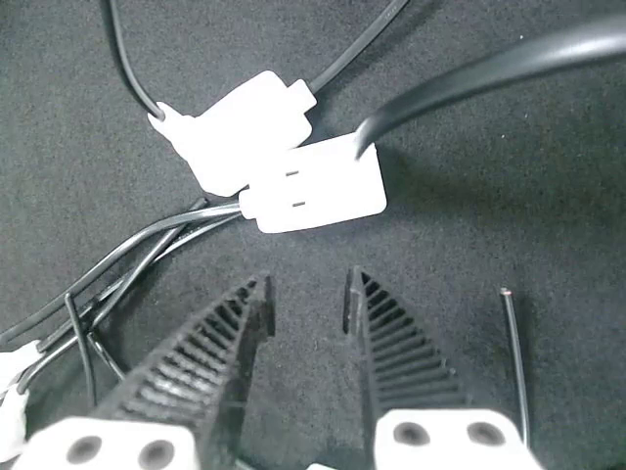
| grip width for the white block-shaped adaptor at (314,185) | 30 millimeters |
